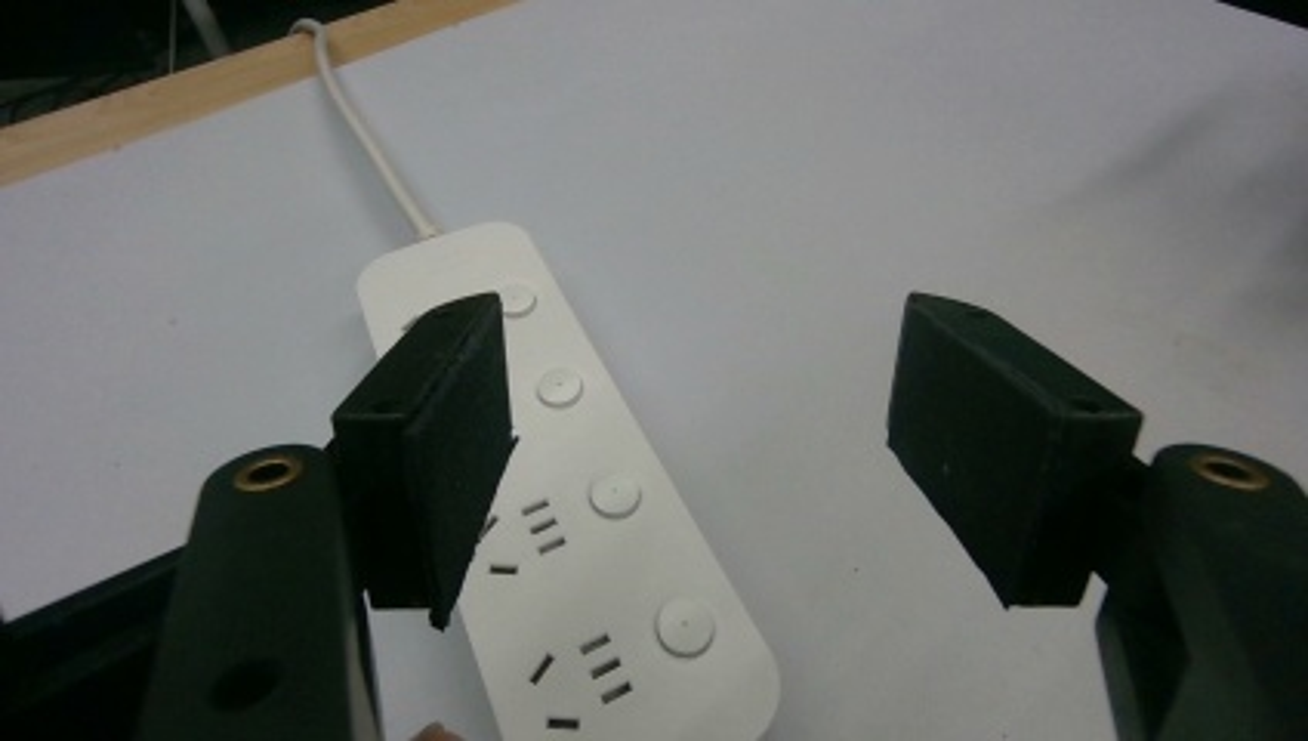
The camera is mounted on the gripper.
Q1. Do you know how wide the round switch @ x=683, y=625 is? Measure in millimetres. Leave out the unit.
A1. 14

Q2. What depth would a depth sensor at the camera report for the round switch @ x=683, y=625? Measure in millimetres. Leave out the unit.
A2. 173

